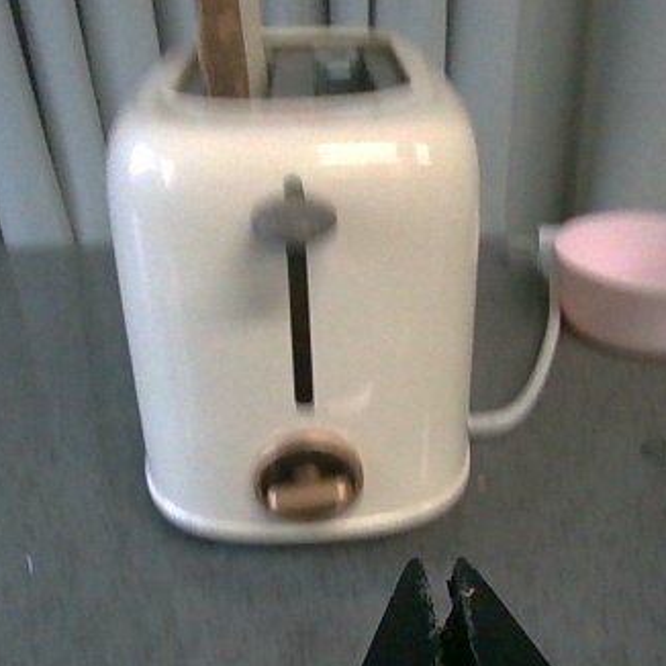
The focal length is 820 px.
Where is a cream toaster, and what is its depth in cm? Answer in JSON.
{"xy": [295, 225], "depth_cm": 21.6}
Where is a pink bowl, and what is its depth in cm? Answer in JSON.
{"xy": [640, 295], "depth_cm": 42.1}
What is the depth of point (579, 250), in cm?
50.0
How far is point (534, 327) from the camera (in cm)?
48.3
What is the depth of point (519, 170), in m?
0.609
